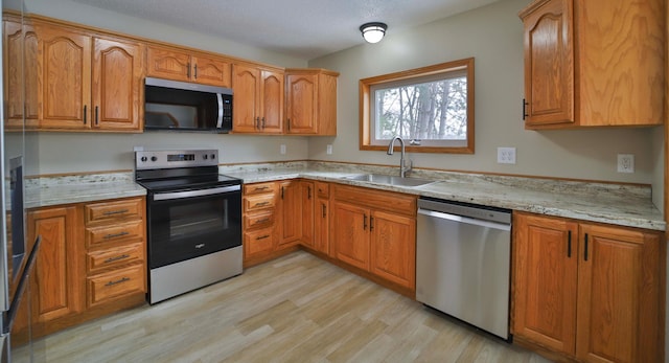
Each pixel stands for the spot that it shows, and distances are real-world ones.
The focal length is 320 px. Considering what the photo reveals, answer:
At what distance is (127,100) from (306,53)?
2.11 meters

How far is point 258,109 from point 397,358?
2583 millimetres

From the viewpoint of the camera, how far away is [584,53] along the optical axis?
168 cm

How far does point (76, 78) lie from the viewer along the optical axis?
2277 millimetres

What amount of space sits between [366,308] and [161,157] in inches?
87.0

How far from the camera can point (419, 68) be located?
2984mm

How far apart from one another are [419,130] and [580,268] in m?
1.84

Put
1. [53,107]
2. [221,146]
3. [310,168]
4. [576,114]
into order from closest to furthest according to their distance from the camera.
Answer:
[576,114] < [53,107] < [221,146] < [310,168]

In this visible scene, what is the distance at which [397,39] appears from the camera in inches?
124

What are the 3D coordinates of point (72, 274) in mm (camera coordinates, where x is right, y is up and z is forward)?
(-1719, -611, 2111)

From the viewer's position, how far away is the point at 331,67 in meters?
3.86

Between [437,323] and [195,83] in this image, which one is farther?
[195,83]

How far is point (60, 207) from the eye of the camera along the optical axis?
203 centimetres

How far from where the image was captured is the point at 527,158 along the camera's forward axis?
2.37m

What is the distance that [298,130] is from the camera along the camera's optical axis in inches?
144

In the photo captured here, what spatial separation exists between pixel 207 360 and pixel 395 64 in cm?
289

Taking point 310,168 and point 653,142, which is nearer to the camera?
point 653,142

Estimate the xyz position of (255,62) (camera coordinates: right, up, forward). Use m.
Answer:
(-0.80, 1.21, 3.26)

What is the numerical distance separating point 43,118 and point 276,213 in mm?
1916

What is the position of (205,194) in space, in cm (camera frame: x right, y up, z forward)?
(-106, -10, 263)

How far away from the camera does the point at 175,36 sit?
10.0 ft

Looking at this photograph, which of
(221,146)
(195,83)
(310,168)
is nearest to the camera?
(195,83)

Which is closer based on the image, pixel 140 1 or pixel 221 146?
pixel 140 1
